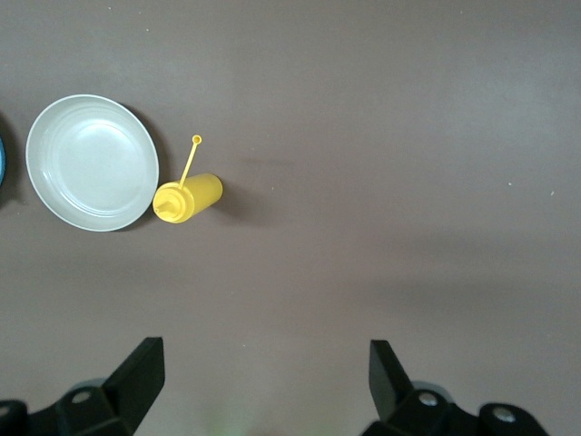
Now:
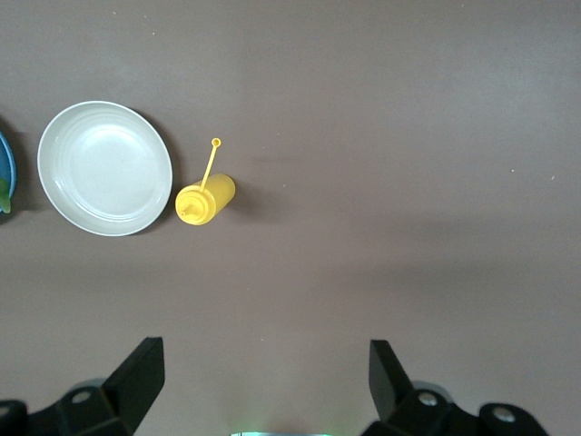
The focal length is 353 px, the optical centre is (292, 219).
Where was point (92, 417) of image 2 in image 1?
on the gripper
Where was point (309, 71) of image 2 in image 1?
[301, 73]
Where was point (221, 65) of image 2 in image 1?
[214, 64]
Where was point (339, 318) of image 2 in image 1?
[324, 328]
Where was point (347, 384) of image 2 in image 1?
[330, 397]
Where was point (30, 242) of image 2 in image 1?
[16, 234]
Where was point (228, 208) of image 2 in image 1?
[213, 208]
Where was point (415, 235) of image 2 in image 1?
[405, 246]
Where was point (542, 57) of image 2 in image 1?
[543, 68]
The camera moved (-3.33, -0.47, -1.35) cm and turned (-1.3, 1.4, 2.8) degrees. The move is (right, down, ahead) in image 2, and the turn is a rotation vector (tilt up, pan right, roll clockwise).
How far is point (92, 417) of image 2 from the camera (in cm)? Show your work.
In image 1: it moves with the camera, so can't triangulate
Depth by eye ~ 9.6 cm
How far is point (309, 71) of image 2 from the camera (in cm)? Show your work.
In image 1: (301, 73)
Lens distortion: small
Corrected for the turn = (301, 73) rotated by (1.3, -1.4, -2.8) degrees = (285, 63)
Parallax in x = 285 - 309 = -24 px
Pixels from centre = 285 - 292 = -7 px
Depth = (focal length * move right - pixels from centre * move ahead) / parallax = (353 * (-3.33) - (-7) * (-1.35)) / (-24) = (-1175.49 - 9.45) / (-24) = -1184.94 / (-24) = 49.4 cm
